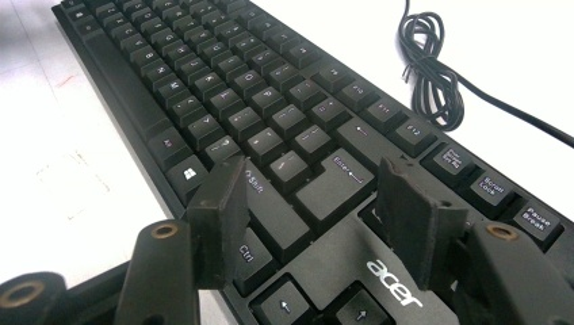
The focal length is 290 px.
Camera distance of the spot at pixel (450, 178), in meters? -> 0.130m
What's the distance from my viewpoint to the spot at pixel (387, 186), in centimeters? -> 9.1cm
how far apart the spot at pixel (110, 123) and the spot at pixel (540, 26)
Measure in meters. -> 0.326m
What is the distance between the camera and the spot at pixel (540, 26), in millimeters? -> 231mm
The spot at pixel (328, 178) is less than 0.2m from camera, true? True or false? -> True
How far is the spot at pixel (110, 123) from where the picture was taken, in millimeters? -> 183mm
